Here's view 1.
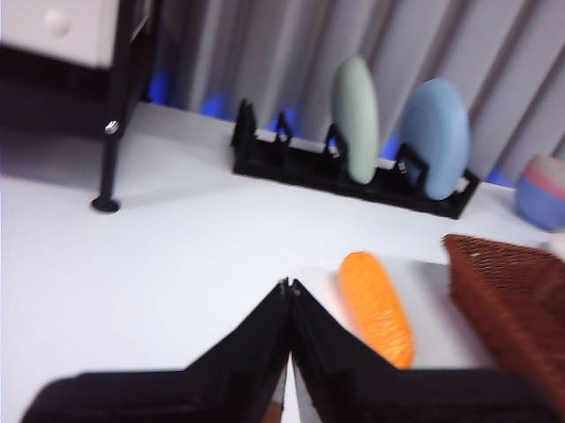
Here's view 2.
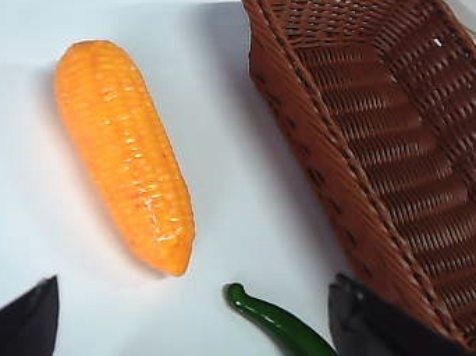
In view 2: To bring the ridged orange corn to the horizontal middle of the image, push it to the right.
